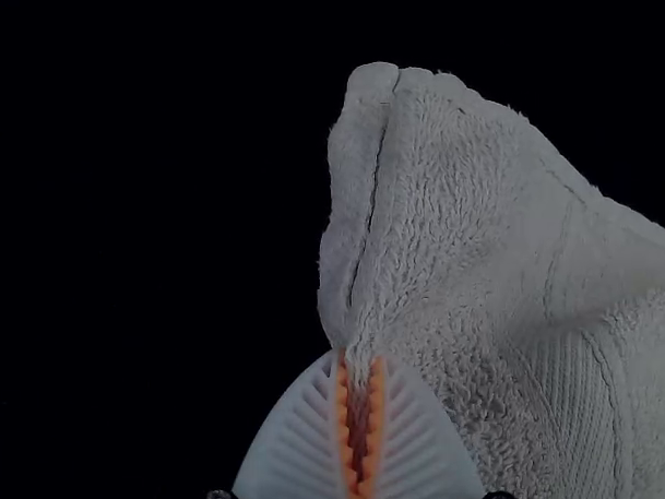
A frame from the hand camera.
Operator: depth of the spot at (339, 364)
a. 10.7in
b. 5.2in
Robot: b
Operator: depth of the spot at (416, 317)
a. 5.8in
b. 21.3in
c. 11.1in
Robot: a
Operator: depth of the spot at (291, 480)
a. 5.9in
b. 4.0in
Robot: b
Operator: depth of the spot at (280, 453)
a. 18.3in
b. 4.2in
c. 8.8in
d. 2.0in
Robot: b
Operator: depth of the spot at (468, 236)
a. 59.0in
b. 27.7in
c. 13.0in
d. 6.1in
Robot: d
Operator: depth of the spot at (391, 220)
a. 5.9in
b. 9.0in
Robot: a
